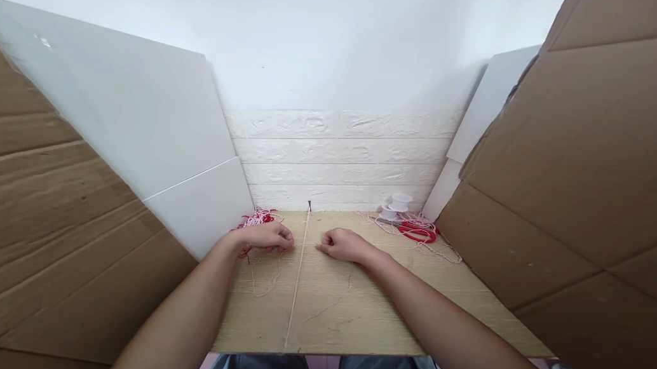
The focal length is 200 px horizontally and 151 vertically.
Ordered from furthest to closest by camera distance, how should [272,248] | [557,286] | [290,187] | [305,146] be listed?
[290,187] > [305,146] > [272,248] > [557,286]

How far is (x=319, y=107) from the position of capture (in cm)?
42.0

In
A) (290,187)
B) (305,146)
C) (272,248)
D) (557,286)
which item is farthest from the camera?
(290,187)

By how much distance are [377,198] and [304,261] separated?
297 mm

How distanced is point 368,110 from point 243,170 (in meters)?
0.331

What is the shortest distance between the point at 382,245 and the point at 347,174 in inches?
9.38

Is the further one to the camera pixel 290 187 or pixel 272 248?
pixel 290 187

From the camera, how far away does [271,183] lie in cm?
52.9

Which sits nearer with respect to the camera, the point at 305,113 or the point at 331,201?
the point at 305,113

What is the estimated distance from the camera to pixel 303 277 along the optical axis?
354 mm

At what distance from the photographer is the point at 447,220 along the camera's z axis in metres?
0.460

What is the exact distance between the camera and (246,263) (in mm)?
388

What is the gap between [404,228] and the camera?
0.504 meters

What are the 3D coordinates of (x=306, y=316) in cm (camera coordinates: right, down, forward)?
(-3.5, 27.2, 28.4)

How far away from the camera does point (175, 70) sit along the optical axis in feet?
1.154

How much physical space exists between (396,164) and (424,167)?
0.238 feet

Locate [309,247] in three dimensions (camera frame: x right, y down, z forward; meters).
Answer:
(-0.044, 0.190, 0.433)

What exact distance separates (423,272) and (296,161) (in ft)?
1.365

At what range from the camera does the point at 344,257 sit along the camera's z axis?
354 millimetres

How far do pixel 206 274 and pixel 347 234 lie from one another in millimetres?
250

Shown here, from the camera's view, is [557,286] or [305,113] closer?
[557,286]

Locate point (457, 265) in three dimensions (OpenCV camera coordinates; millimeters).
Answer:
(263, 219, 396)

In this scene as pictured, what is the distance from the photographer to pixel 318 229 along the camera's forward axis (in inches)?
19.48
